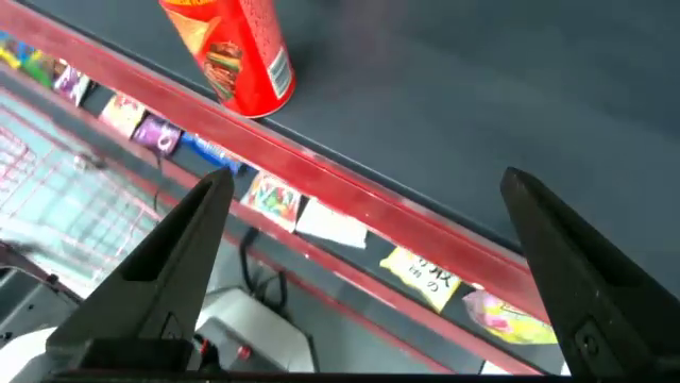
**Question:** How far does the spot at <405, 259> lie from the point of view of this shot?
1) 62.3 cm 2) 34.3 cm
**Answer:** 1

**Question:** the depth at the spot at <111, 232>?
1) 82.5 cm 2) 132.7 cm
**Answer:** 2

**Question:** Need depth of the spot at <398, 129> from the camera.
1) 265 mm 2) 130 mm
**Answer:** 1

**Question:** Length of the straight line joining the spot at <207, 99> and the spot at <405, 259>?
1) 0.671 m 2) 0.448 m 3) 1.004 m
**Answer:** 2

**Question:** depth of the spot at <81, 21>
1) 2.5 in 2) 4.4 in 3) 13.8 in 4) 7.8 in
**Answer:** 3

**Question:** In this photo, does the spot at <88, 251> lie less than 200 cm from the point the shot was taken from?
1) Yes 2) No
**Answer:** 1

